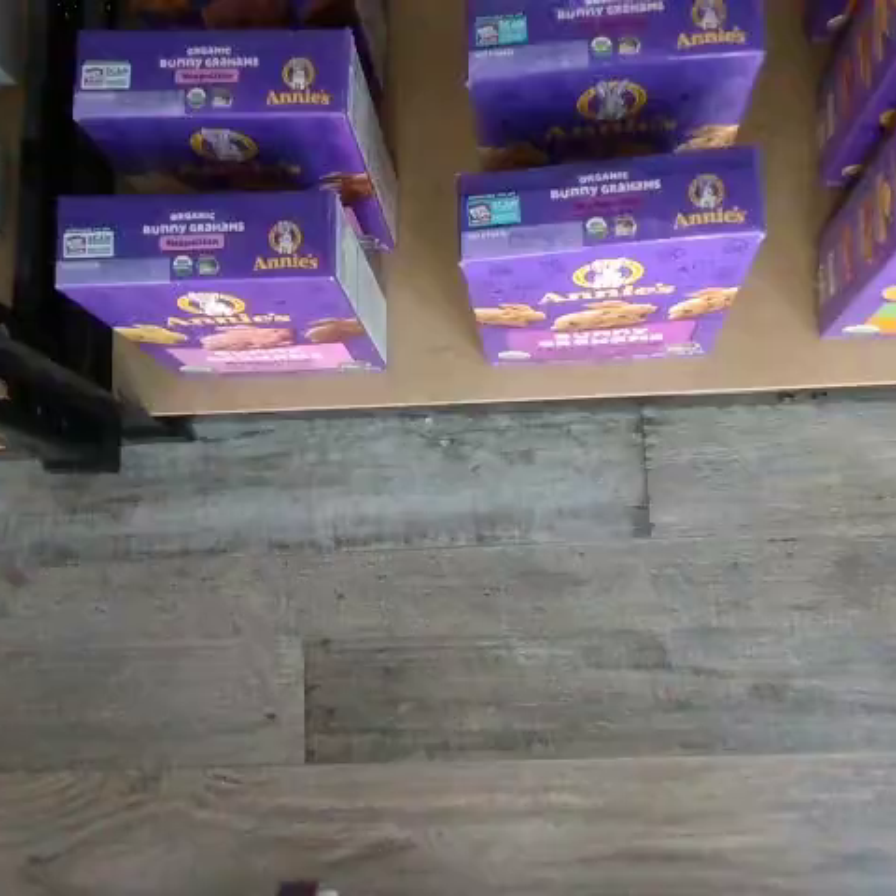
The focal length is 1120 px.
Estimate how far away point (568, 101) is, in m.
0.560
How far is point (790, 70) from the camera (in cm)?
72.9
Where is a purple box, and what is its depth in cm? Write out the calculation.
Position in the image: (594, 260)
Endpoints: (466, 276), (758, 247)
Apparent span = √((758 − 466)² + (276 − 247)²) = 293 px
True span ≈ 13.6 cm
Depth = focal length × true span ÷ apparent span = 1120 × 13.6 ÷ 293 = 52.0 cm
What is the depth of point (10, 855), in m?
0.777
